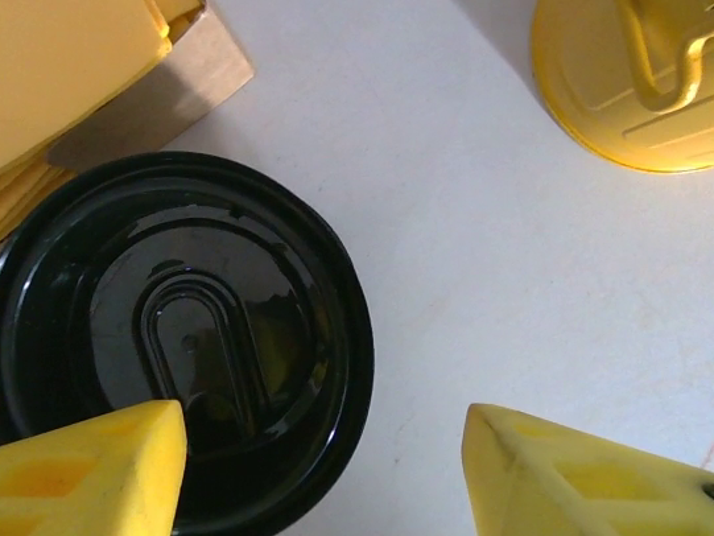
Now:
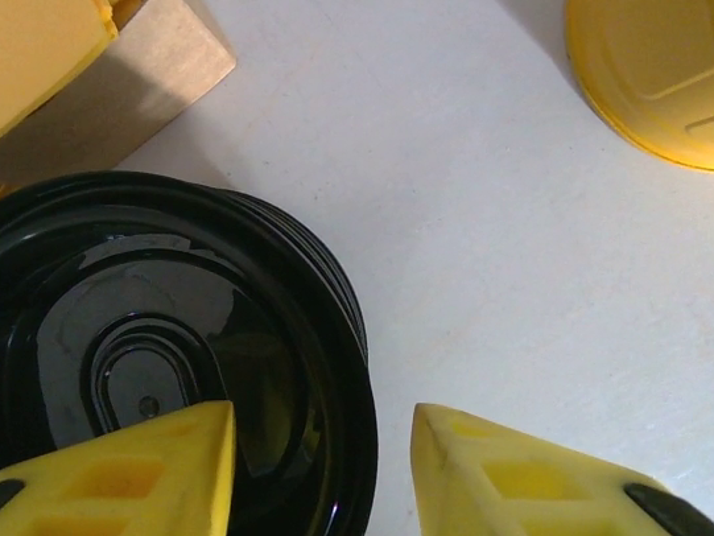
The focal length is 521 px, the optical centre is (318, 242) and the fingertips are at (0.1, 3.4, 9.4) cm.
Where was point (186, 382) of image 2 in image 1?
[222, 325]
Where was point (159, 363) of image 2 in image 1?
[200, 309]
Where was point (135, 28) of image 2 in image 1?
[183, 43]
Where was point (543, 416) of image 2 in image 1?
[510, 376]
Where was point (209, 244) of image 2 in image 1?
[253, 211]
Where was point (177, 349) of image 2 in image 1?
[216, 298]
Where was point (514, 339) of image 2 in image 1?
[486, 311]
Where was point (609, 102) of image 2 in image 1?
[565, 112]
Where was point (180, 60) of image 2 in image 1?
[211, 69]
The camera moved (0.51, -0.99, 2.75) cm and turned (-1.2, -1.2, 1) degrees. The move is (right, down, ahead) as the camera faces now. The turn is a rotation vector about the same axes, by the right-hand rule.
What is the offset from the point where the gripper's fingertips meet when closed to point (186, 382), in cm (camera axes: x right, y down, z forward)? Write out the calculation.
Match in image 1: (222, 325)
Lens distortion: small
Without the rotation = (222, 325) rotated by (1.2, 1.2, -1) degrees = (235, 315)
Shift in y = 315 - 382 = -67 px
Pixels from centre = 315 - 242 = 73 px
Depth = (focal length * move down - pixels from centre * move ahead) / shift = (521 * (-0.99) - 73 * 2.75) / (-67) = (-515.79 - 200.75) / (-67) = -716.54 / (-67) = 10.7 cm
Right of the camera = (x - centre x) * depth / focal length = (186 - 318) * 10.7 / 521 = -2.7 cm
Down from the camera = (y - centre y) * depth / focal length = (382 - 242) * 10.7 / 521 = 2.9 cm
From the fingertips = (right, down, depth) - fingertips = (-2.7, 2.9, 10.7) - (0.1, 3.4, 9.4) = (-2.8, -0.5, 1.3) cm
Between the fingers? maybe
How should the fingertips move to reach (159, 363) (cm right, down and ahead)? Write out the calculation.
Match in image 1: (200, 309)
Lens distortion: small
Without the rotation = (200, 309) rotated by (1.2, 1.2, -1) degrees = (213, 300)
Shift in y = 300 - 363 = -63 px
Pixels from centre = 300 - 242 = 58 px
Depth = (focal length * move down - pixels from centre * move ahead) / shift = (521 * (-0.99) - 58 * 2.75) / (-63) = (-515.79 - 159.5) / (-63) = -675.29 / (-63) = 10.7 cm
Right of the camera = (x - centre x) * depth / focal length = (159 - 318) * 10.7 / 521 = -3.3 cm
Down from the camera = (y - centre y) * depth / focal length = (363 - 242) * 10.7 / 521 = 2.5 cm
From the fingertips = (right, down, depth) - fingertips = (-3.3, 2.5, 10.7) - (0.1, 3.4, 9.4) = (-3.4, -0.9, 1.3) cm
Between the fingers? no
